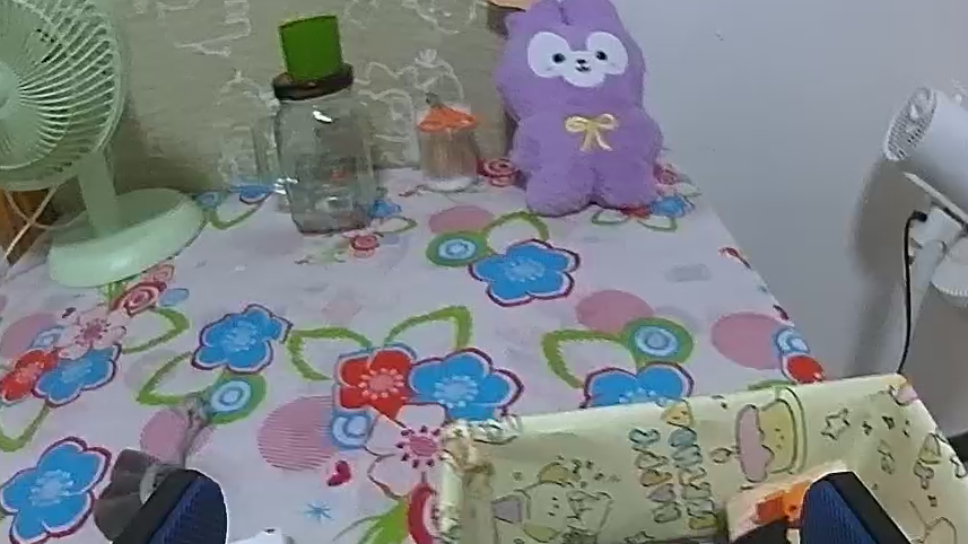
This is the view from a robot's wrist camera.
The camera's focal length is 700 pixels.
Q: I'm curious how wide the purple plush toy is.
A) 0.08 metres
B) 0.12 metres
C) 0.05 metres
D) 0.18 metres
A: B
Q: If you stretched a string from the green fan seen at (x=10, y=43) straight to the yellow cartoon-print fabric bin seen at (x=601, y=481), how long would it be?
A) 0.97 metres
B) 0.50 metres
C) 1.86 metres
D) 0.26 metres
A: B
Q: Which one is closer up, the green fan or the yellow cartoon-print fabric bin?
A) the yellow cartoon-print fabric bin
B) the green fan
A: A
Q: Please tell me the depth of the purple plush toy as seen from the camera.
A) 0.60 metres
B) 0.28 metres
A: A
